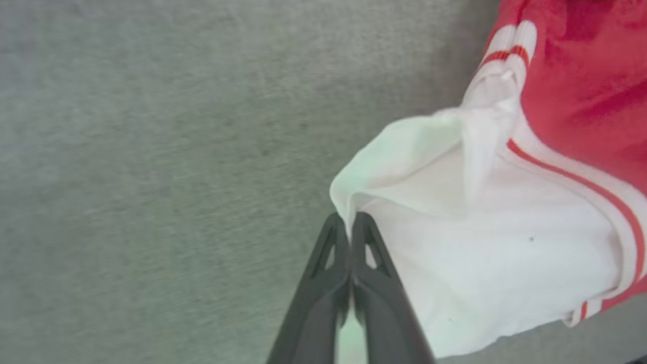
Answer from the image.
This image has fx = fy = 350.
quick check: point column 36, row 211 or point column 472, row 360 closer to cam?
point column 36, row 211
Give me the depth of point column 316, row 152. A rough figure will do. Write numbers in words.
fourteen centimetres
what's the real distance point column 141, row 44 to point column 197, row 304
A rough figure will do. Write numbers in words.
eleven centimetres
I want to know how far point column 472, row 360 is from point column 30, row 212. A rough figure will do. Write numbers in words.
twenty-one centimetres
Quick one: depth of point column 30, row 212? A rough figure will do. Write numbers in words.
fifteen centimetres
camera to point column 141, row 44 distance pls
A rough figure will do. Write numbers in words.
fourteen centimetres
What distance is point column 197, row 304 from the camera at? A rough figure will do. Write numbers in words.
fifteen centimetres
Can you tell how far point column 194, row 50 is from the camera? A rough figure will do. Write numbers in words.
fourteen centimetres
